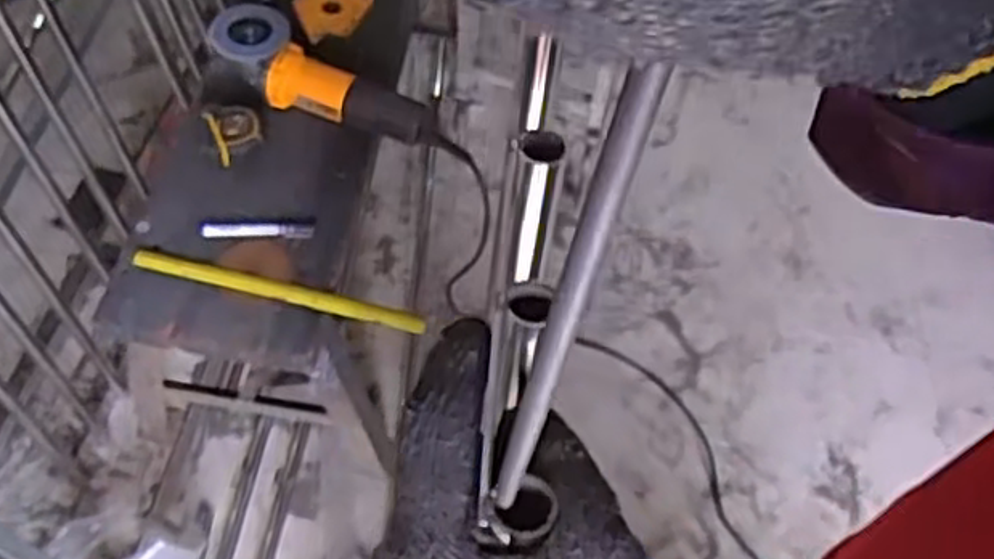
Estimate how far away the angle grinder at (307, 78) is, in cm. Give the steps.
Edges: (221, 10), (428, 144)
Real span ≈ 30.7 cm
Span in the image = √((428 - 221)² + (144 - 10)²) = 247 px
Focal length ≈ 1010 px
Distance from the camera = focal length × real span / span in the image = 1010 × 30.7 / 247 = 125.5 cm
